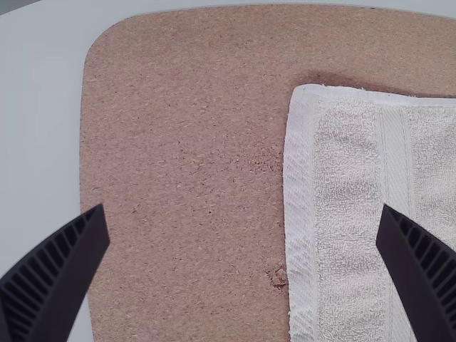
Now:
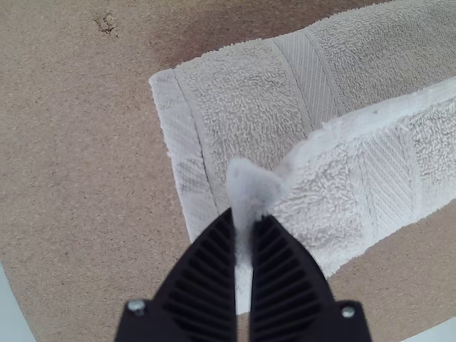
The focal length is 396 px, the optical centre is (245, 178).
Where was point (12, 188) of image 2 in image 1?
out of view
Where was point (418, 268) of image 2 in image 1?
out of view
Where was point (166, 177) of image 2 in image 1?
out of view
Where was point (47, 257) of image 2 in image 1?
out of view
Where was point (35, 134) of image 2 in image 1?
out of view
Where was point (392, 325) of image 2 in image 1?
out of view
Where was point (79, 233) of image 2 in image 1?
out of view
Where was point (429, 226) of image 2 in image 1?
out of view
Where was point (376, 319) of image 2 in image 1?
out of view
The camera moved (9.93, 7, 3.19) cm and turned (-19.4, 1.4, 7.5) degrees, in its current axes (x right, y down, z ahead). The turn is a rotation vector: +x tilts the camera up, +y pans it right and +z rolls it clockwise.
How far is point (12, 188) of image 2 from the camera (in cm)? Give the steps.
In image 1: out of view, so can't triangulate
Depth ≈ 21.2 cm
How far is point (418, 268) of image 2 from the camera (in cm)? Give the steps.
In image 1: out of view, so can't triangulate
Depth ≈ 24.3 cm
